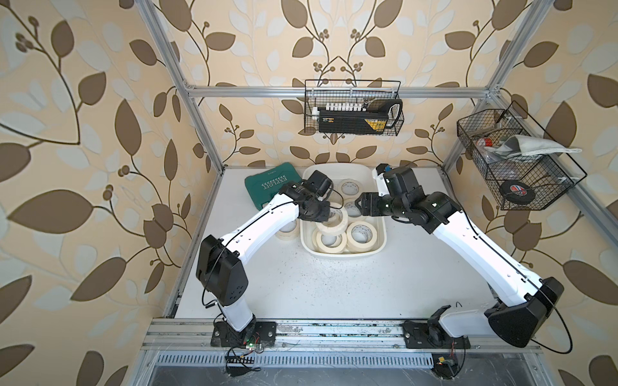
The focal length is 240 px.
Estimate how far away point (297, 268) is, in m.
0.904
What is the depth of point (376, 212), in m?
0.656
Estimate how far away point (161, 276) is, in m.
0.830
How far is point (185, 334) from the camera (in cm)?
77.1
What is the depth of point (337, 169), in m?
1.251
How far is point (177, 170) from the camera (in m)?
0.916
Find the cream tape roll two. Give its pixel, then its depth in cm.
(361, 247), 88.0 cm
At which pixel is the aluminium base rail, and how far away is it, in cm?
(300, 342), 74.3 cm
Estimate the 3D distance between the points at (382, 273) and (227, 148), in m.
0.912
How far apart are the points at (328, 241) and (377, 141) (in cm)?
54.0
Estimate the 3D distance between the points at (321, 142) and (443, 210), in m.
0.750
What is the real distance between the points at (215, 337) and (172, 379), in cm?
14.4
